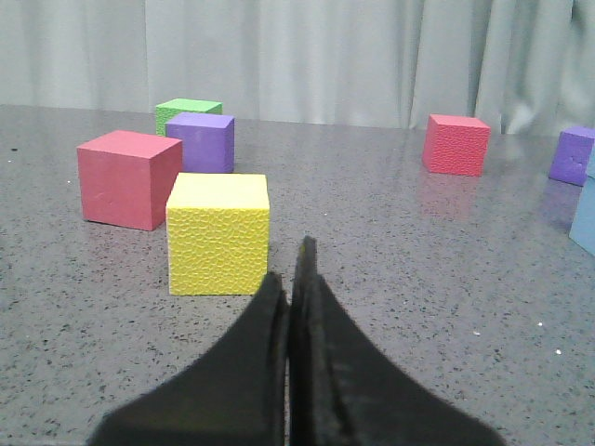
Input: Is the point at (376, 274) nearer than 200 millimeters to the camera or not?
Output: no
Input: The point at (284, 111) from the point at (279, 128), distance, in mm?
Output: 62
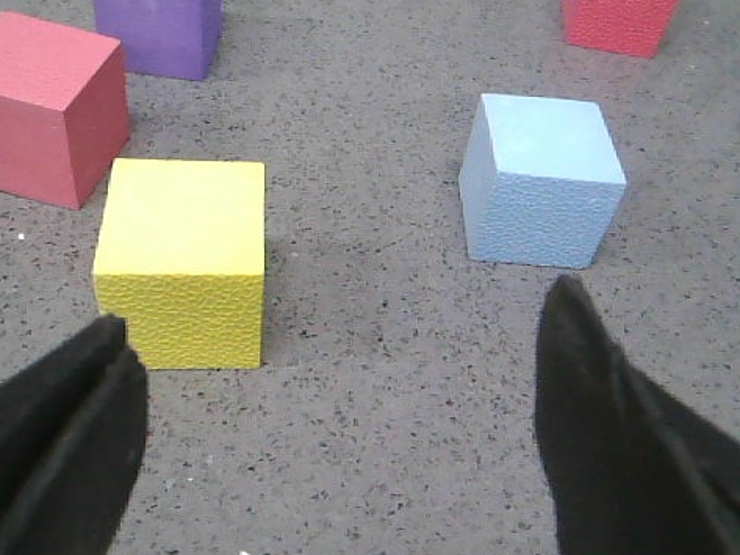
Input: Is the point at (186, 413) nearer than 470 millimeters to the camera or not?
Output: yes
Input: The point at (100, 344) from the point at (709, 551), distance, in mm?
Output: 71
